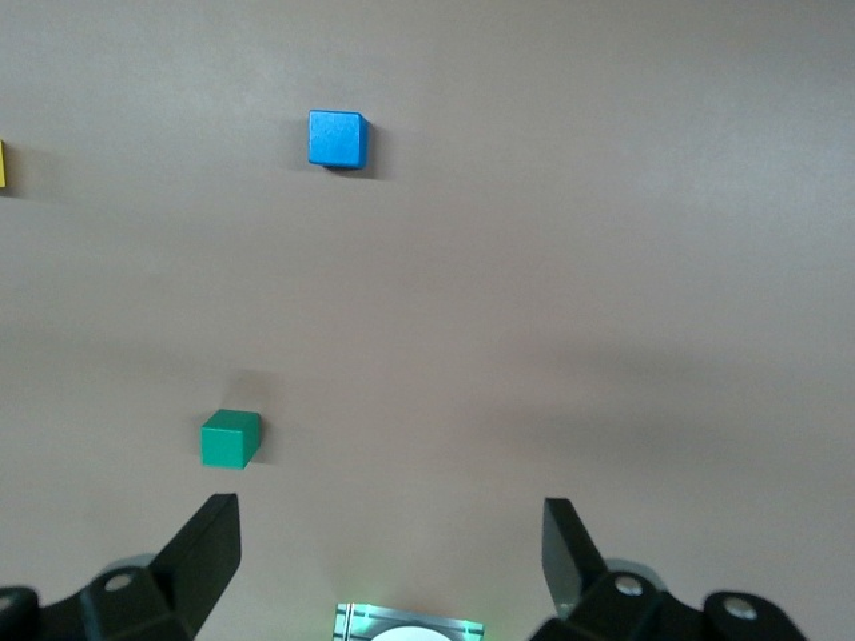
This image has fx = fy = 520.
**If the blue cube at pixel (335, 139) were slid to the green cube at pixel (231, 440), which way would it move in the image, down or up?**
Down.

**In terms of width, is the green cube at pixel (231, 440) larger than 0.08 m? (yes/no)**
No.

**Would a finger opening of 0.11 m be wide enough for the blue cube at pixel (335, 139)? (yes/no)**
Yes.

